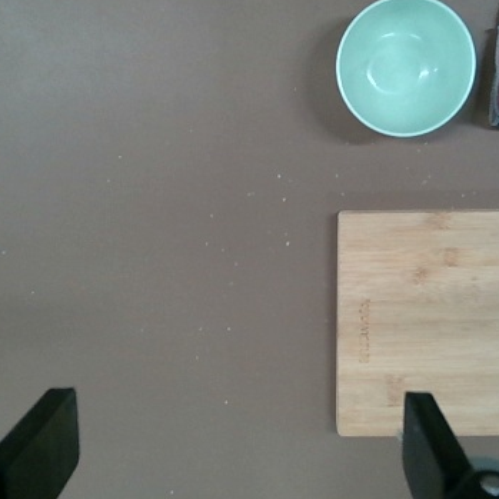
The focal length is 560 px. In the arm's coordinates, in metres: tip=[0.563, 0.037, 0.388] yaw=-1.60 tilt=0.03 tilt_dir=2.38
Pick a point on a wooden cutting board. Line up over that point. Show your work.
Wooden cutting board: pixel (452, 308)
Going straight down, the gripper lands at: (276, 208)
Error right in the picture ~ 0.175 m
Error up in the picture ~ -0.100 m
Picture right, in the arm's axes = (cos(yaw), sin(yaw)) = (cos(-1.60), sin(-1.60)) = (-0.029, -1.000)
Picture up, in the arm's axes = (-sin(yaw), cos(yaw)) = (1.000, -0.029)
Move = error right * picture right + error up * picture up = 0.175 * (-0.029, -1.000) + (-0.100) * (1.000, -0.029) = (-0.105, -0.172) m
Target = tip + move = (0.563, 0.037) + (-0.105, -0.172) = (0.458, -0.135) m
Distance to move = sqrt((-0.105)**2 + (-0.172)**2) = 0.202 m
Lined up before moving (within 0.02 m)? 0.202 >= 0.02, so no
